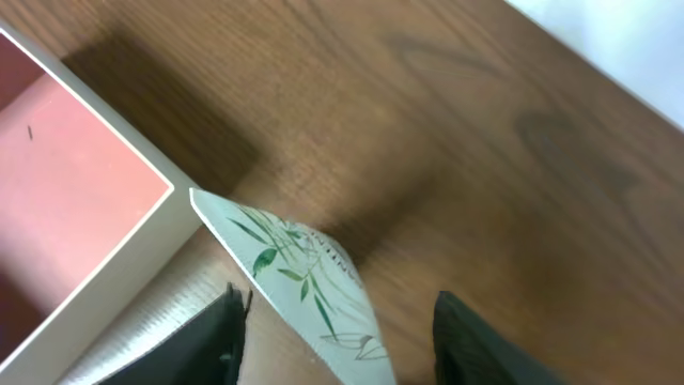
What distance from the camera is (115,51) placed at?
11.70 inches

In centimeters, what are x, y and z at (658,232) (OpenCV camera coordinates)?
(27.8, 3.6, 29.9)

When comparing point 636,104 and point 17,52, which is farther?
point 636,104

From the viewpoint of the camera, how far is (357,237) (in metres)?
0.284

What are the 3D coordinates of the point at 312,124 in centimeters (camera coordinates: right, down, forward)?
(-2.2, -5.7, 29.7)

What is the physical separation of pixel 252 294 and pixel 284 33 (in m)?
0.226

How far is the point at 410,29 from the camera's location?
31.5 centimetres

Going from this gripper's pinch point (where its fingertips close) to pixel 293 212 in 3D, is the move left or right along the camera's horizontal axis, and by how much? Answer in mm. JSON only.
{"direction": "left", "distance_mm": 37}

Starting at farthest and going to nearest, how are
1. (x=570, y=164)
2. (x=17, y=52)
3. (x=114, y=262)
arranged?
1. (x=570, y=164)
2. (x=17, y=52)
3. (x=114, y=262)

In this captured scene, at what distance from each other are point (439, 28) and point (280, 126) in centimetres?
17.2

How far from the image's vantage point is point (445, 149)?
0.300 m

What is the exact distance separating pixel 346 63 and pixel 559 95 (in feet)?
0.642

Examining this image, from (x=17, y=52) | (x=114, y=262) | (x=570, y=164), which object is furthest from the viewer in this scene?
(x=570, y=164)

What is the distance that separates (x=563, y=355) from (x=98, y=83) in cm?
44.7

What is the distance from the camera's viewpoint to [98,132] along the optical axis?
0.285 meters

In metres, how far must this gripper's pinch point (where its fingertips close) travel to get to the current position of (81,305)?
0.180

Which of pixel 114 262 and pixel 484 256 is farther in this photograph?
pixel 484 256

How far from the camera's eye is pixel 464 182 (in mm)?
296

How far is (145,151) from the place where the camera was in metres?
0.223

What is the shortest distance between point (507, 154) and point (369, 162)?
0.400ft

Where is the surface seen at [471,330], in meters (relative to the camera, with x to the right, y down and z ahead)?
(0.027, 0.029, 0.071)

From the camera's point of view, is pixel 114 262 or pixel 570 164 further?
pixel 570 164

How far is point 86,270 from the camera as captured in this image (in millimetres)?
268

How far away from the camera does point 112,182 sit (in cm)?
28.0

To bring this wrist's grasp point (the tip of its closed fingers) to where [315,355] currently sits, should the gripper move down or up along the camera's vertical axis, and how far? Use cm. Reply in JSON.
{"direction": "down", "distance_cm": 9.3}

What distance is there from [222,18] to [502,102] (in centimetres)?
26.1

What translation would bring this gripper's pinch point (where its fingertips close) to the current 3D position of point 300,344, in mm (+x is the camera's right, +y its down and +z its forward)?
(-29, 85, 174)
